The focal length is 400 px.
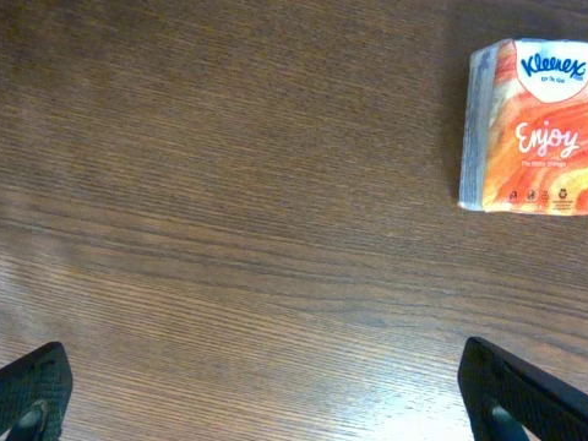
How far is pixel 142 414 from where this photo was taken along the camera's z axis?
20.7 centimetres

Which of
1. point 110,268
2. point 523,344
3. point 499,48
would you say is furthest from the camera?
point 523,344

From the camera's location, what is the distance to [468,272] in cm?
21.3

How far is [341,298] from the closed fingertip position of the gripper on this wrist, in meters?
0.118

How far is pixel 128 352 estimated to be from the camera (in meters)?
0.203

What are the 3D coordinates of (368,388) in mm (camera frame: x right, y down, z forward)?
(39, 90, 215)

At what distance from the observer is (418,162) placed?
0.673ft

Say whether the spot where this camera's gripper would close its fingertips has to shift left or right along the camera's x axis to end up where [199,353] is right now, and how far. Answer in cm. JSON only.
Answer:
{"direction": "left", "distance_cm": 4.3}

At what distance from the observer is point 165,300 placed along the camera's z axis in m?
0.202

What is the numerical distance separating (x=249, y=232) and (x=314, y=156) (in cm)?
5.0

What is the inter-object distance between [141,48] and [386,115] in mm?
125

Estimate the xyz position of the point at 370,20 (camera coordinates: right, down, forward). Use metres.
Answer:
(0.037, -0.098, 0.197)

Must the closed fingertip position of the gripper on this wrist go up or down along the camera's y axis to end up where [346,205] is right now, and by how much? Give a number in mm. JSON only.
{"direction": "up", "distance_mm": 42}

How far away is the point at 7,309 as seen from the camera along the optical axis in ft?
0.642

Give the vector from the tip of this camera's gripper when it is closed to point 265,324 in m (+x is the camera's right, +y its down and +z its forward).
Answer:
(-0.008, 0.020, 0.112)

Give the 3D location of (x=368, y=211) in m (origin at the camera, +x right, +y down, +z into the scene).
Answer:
(0.037, -0.005, 0.206)

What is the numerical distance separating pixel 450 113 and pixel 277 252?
0.366 feet

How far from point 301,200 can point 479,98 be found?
95mm

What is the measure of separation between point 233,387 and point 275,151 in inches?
4.96

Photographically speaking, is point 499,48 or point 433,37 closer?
point 499,48

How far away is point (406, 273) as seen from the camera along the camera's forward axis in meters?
0.210

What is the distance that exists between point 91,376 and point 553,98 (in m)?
0.258

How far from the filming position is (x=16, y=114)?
0.187 metres

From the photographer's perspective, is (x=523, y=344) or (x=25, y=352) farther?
(x=523, y=344)

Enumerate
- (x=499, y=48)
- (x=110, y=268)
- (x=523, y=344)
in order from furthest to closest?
(x=523, y=344), (x=110, y=268), (x=499, y=48)

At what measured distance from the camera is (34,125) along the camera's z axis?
18.8 centimetres
